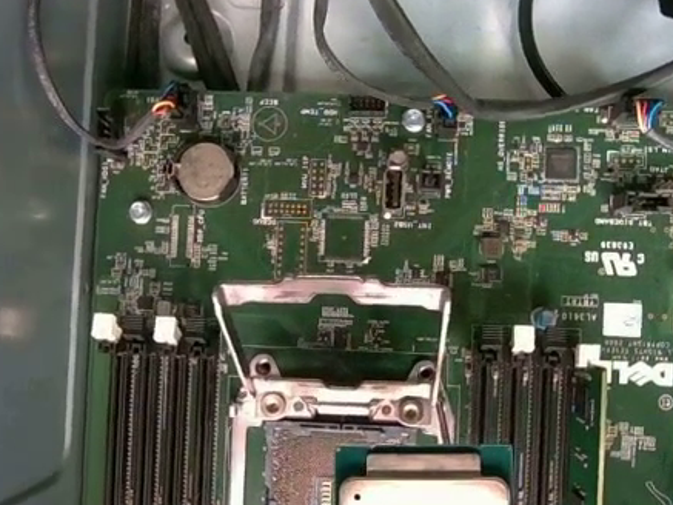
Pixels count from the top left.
(1) what is distance of point (544,163) to the camera
Use cm.
Solution: 20.8 cm.
(2) Estimate the camera's range to point (351,140). Use cm.
Solution: 21.5 cm, roughly.
(3) Please identify which of point (390,66) and point (487,384) is nearest the camera.
Solution: That's point (487,384).
(4) Give me the depth of point (621,431). Use cm.
Solution: 19.8 cm from the camera.
(5) Need depth of point (559,3) from the camera. Use cm.
Solution: 22.7 cm from the camera.
(6) I'm wondering how far point (351,140) is from point (544,163). Use cm.
Solution: Just about 6.7 cm.
(7) Guess how far point (496,185) is from the lens. Use cm.
Solution: Its depth is about 20.9 cm.
